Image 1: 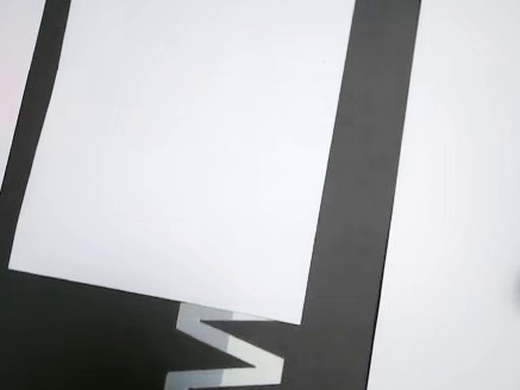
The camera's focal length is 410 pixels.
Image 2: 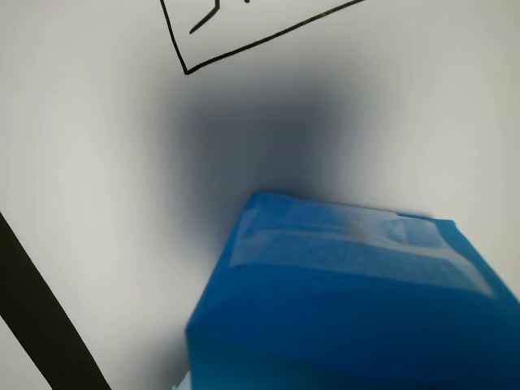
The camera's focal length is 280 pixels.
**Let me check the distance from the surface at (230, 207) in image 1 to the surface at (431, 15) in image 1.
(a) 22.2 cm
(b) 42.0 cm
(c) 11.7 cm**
(c)

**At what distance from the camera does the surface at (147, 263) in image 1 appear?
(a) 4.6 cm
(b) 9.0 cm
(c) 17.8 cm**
(c)

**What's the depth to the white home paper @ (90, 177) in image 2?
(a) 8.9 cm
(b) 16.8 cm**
(a)

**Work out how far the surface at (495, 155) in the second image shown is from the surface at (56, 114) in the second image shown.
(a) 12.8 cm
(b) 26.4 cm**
(a)

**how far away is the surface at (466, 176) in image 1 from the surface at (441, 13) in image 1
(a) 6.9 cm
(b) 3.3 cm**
(a)

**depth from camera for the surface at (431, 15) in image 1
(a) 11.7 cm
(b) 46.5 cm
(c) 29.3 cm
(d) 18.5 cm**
(d)

